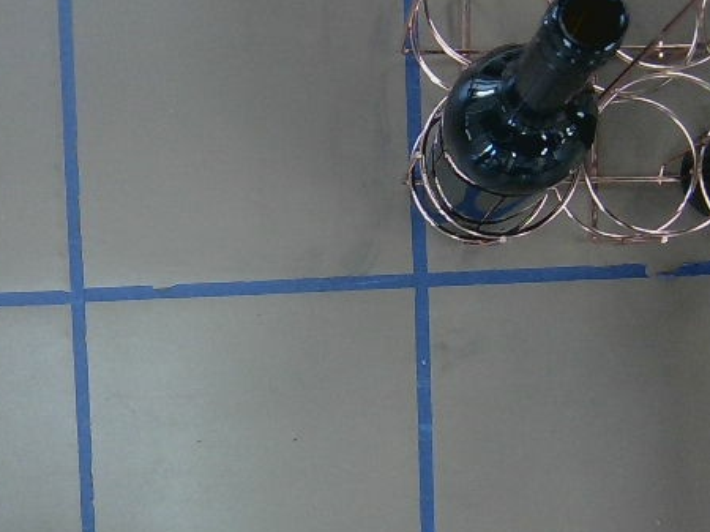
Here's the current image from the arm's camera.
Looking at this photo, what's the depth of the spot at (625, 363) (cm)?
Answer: around 51.2 cm
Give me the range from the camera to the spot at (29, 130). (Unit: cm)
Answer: around 51.1 cm
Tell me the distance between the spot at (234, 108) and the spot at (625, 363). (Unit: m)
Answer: around 0.324 m
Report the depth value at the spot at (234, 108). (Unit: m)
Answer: around 0.511 m
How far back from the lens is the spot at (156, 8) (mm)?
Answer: around 511 mm
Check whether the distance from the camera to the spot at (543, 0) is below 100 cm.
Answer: yes
